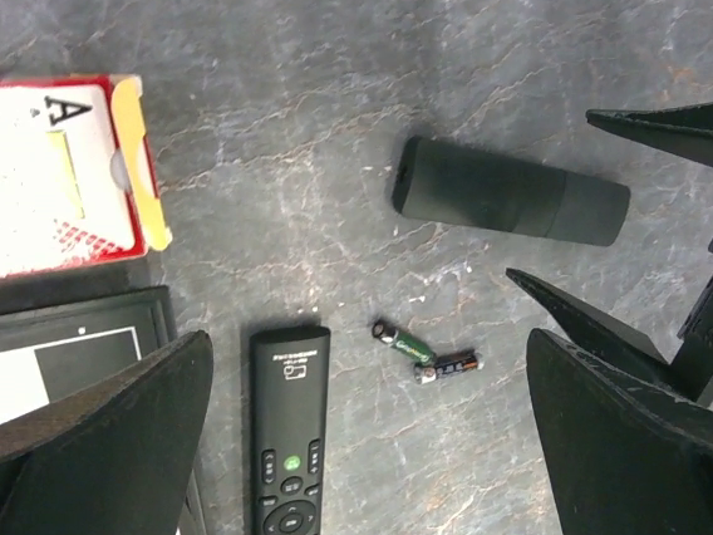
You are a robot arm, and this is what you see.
From this vantage point, how far off is the spot at pixel (686, 145)?
A. 16.8in
B. 2.6in
C. 4.9in
D. 9.1in
-> D
please estimate depth for the spot at pixel (438, 258)
A. 24.6in
B. 11.3in
-> B
Depth to the spot at pixel (659, 525), please.
A. 6.3in
B. 4.4in
C. 3.0in
-> C
Nearer to camera: the spot at pixel (187, 516), or the spot at pixel (406, 533)?
A. the spot at pixel (187, 516)
B. the spot at pixel (406, 533)
-> A
Find the depth of the spot at pixel (329, 229).
A. 20.3in
B. 10.2in
C. 40.7in
D. 81.6in
-> B
